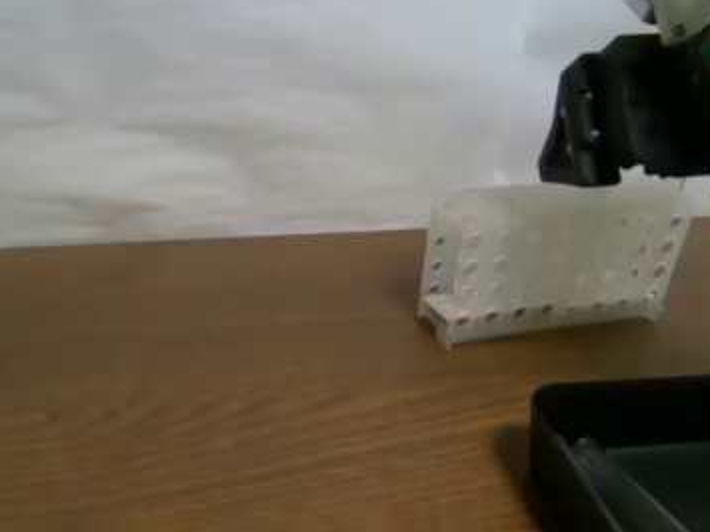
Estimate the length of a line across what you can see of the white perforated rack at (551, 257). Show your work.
Real span ≈ 18.8 cm
Edges: (423, 272), (685, 237)
Apparent span = √((685 − 423)² + (272 − 237)²) = 264 px
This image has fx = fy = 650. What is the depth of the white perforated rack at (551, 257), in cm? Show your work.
Distance from the camera = focal length × real span ÷ apparent span = 650 × 18.8 ÷ 264 = 46.3 cm
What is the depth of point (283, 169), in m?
0.599
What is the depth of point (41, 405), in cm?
40.6
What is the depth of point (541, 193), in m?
0.448
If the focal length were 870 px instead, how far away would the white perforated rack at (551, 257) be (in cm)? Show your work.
Distance from the camera = focal length × real span ÷ apparent span = 870 × 18.8 ÷ 264 = 62.0 cm
